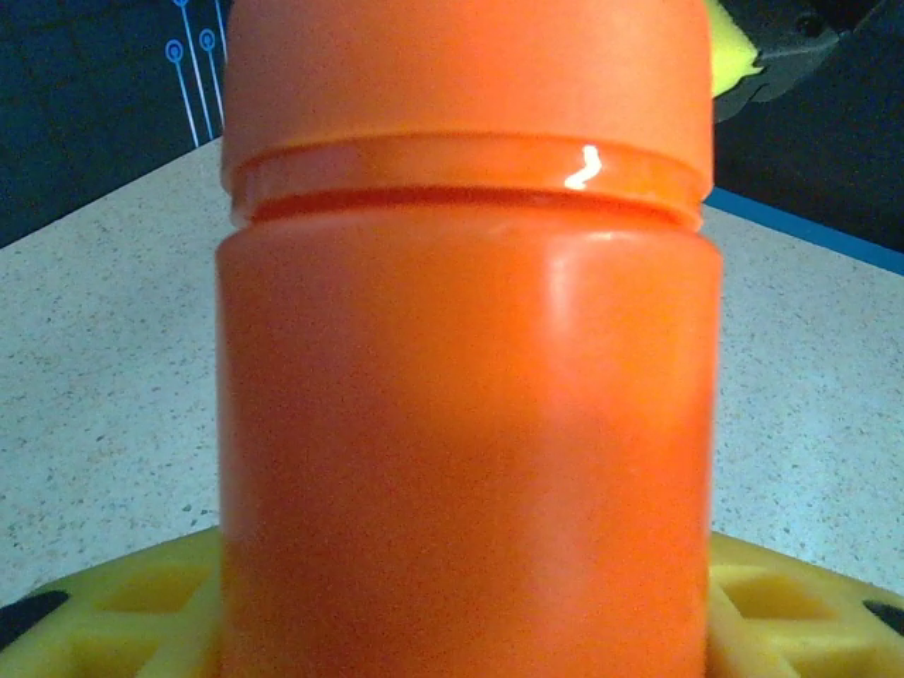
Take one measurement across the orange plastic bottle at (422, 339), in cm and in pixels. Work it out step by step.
Physical size: about 5.2 cm
Edges: (219, 339), (715, 339)
Size in the image = 715 - 219 = 496 px
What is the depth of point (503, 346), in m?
0.047
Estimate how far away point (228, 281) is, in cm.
5.6
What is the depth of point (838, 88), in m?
0.502
